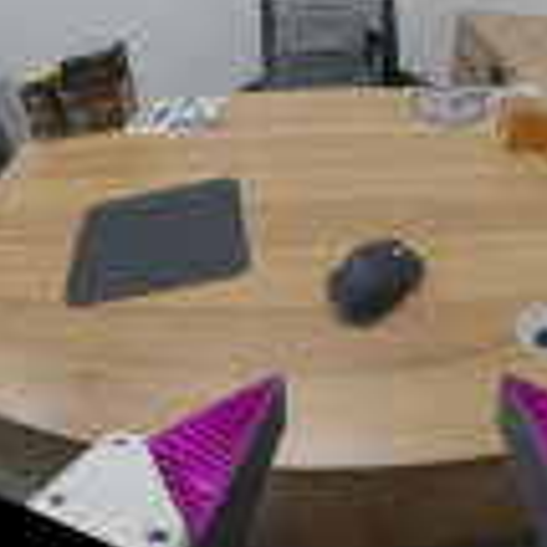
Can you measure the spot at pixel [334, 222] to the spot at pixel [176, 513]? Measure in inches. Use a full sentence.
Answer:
The distance separating the spot at pixel [334, 222] and the spot at pixel [176, 513] is roughly 20.3 inches.
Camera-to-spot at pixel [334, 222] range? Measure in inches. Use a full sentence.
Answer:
The range from the camera to the spot at pixel [334, 222] is 22.7 inches.
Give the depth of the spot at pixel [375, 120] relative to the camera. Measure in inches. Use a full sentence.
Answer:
The z-distance from the camera to the spot at pixel [375, 120] is 30.0 inches.
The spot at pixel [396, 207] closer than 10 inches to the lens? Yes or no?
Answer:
no
